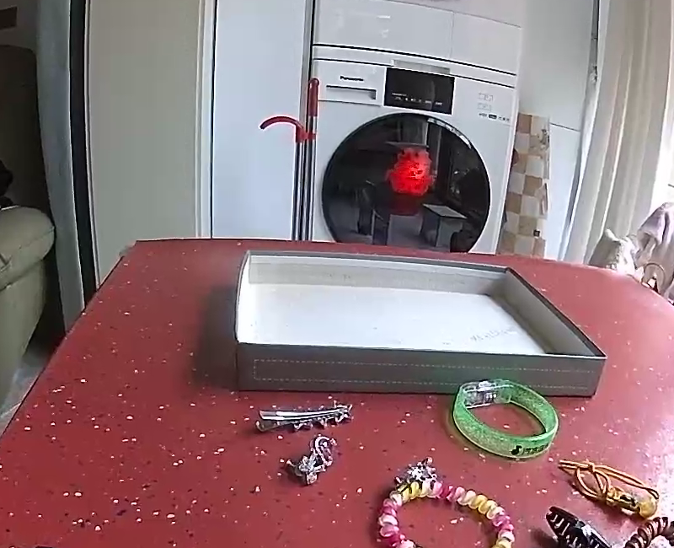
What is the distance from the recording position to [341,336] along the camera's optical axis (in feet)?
1.408

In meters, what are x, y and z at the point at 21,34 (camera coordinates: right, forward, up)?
(-1.131, 1.577, 0.997)

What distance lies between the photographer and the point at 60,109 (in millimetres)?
1043

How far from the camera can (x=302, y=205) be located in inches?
50.26

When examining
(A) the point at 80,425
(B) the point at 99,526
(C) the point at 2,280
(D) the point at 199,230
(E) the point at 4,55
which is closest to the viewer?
(B) the point at 99,526

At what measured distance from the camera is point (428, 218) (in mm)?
1524

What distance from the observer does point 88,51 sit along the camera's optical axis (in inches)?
39.44

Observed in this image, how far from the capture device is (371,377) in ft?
1.156

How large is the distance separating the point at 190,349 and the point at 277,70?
1140 mm

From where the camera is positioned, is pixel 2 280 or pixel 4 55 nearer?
pixel 2 280

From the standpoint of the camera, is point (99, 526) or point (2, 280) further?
point (2, 280)

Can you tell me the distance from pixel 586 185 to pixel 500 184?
265 mm

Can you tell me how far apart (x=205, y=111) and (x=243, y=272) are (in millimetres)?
872

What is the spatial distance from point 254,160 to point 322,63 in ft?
1.096

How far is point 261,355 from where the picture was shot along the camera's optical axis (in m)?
0.337

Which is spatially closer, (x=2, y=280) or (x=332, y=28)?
(x=2, y=280)

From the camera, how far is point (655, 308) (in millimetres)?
629

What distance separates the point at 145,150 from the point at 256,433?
37.73 inches

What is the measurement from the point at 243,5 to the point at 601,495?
1.399 metres

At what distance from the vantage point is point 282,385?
1.139ft

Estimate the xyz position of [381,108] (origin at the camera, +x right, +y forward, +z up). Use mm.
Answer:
(126, 1398, 465)

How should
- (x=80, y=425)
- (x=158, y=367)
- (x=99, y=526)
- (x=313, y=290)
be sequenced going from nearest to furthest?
(x=99, y=526) → (x=80, y=425) → (x=158, y=367) → (x=313, y=290)

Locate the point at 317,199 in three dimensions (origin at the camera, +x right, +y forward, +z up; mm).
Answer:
(-53, 1466, 212)
